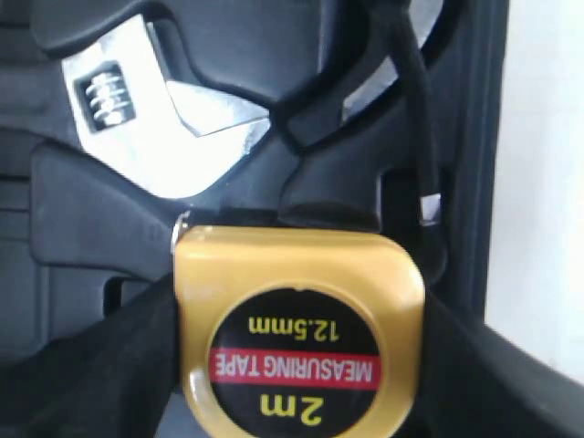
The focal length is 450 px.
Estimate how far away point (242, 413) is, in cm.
5.8
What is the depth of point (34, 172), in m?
0.120
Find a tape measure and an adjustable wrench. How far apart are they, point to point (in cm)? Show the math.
Tape measure: at (297, 338), depth ≈ 9.6 cm
Adjustable wrench: at (138, 119), depth ≈ 11.4 cm
Gap across the image ≈ 6.4 cm
Depth gap = 11.4 - 9.6 = 1.8 cm
Straight-line distance = √(gap across the image² + depth gap²) = √(6.4² + 1.8²) = 6.6 cm
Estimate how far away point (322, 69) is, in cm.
11.3
